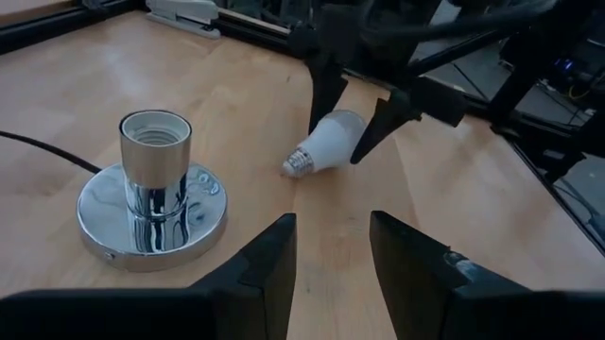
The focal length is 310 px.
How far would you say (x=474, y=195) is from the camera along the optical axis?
382 mm

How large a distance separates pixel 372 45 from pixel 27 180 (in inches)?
10.59

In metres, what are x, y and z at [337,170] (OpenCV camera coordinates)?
(0.036, -0.002, 0.339)

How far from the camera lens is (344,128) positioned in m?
0.30

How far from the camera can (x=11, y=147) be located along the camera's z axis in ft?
0.78

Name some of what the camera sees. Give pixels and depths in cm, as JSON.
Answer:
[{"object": "silver socket", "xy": [153, 179], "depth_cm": 18.5}, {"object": "white frosted lightbulb", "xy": [323, 140], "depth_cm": 29.3}]

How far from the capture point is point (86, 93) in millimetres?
316

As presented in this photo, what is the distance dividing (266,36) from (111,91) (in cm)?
32.1

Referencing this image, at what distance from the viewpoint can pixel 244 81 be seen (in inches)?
17.39

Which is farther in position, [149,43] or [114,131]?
[149,43]

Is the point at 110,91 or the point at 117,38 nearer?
the point at 110,91

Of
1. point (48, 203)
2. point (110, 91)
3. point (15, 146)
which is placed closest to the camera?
point (48, 203)

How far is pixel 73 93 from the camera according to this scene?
1.015 ft

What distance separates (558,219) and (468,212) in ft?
0.51

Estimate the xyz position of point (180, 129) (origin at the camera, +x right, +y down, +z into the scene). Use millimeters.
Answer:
(-79, -27, 192)

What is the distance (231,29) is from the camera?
561 mm

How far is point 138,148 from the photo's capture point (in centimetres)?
17.2

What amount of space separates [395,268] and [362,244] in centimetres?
18.8
